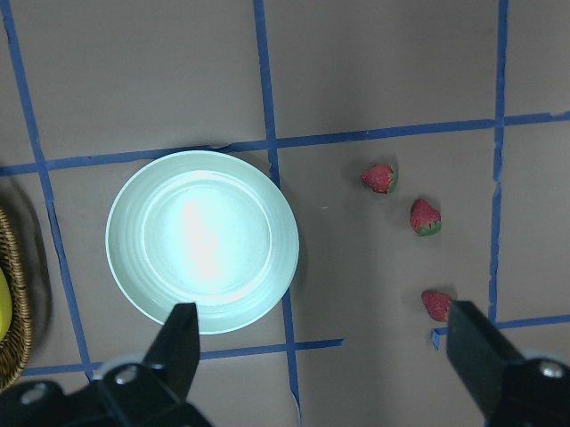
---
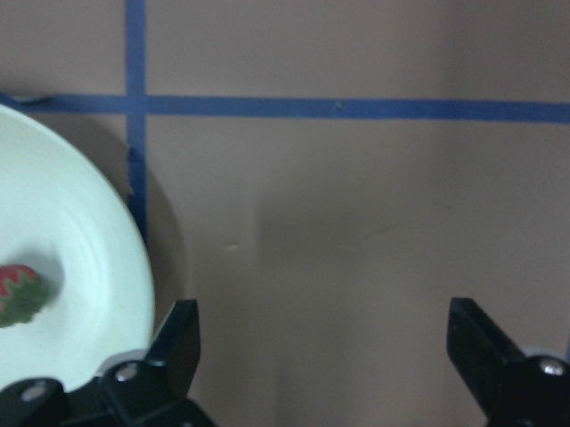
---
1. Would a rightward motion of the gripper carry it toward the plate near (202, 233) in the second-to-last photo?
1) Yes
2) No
2)
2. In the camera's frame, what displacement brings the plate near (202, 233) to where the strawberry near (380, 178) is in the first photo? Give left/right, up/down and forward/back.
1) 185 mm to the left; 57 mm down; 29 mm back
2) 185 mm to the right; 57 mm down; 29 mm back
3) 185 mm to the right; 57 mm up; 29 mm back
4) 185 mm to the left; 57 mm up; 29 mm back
3)
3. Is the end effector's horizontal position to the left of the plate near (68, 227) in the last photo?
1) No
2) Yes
1)
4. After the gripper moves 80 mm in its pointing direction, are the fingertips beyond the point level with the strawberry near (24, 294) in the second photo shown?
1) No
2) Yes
2)
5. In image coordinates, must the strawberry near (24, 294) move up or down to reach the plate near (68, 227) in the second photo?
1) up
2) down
1)
